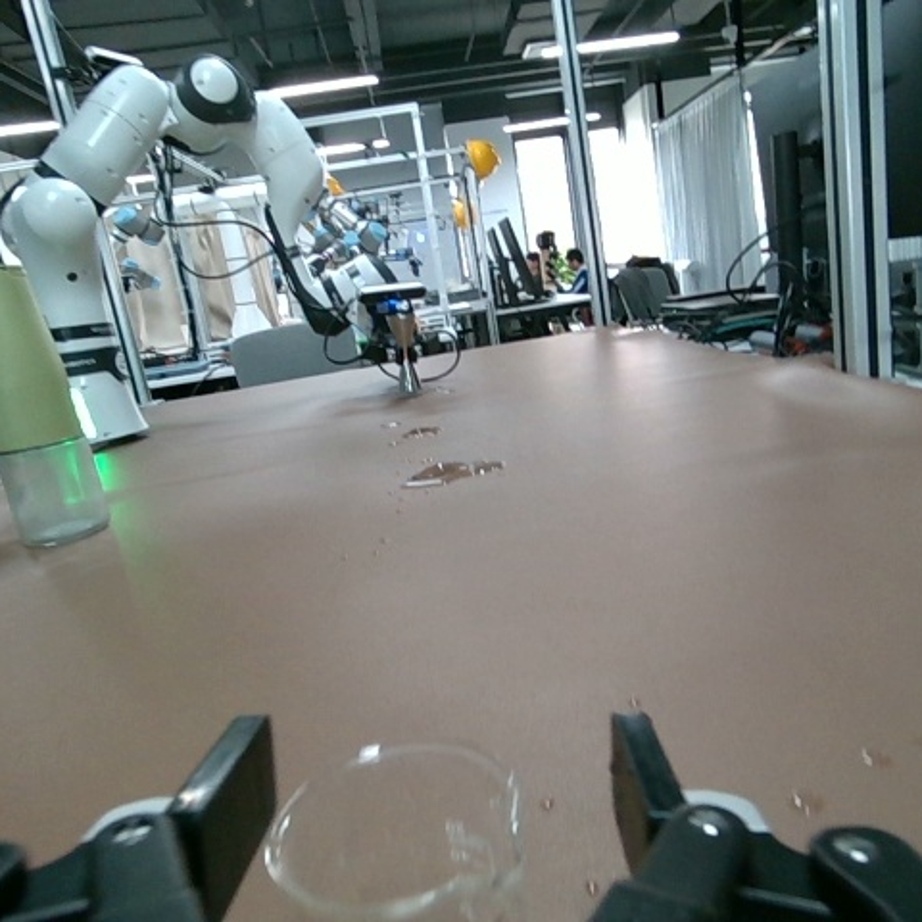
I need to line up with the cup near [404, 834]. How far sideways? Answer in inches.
0.6 inches left

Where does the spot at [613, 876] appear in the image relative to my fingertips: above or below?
below

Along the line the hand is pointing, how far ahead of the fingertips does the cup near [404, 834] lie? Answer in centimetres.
5.0 centimetres

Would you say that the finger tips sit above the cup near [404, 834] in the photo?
yes

